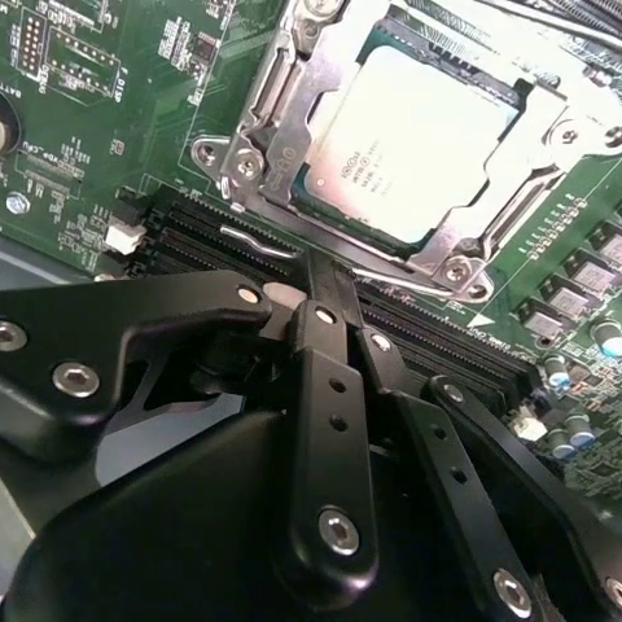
Give me the width of the cpu, please. Use a full sentence.
Measured across, the cpu comes to 1.8 inches.
The cpu at x=411, y=144 is how far from the green motherboard at x=105, y=77? Use a full sentence.
Measured in 3D, the distance from the green motherboard to the cpu is 3.4 inches.
what depth is the cpu at
Use a full sentence.
Along the camera's viewing axis, the cpu is 5.3 inches out.
Tell me the distance from the viewpoint to the green motherboard. Use a full sentence.
The green motherboard has a depth from the camera of 5.7 inches.
